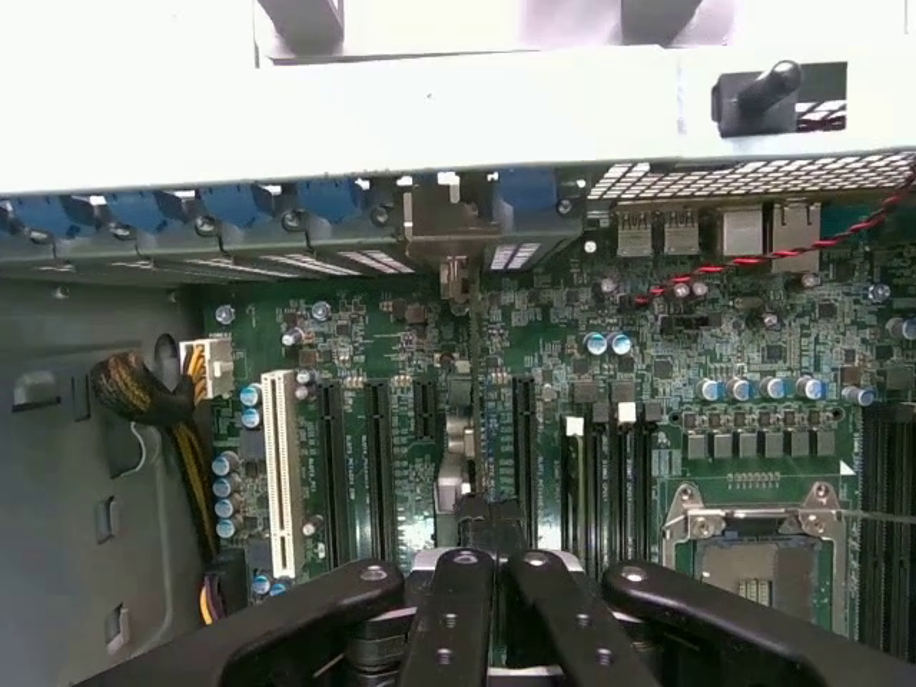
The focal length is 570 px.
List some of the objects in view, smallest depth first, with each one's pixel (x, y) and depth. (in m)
- black cable bundle: [122, 384], 0.174 m
- red twisted wire: [890, 203], 0.206 m
- green motherboard: [710, 430], 0.233 m

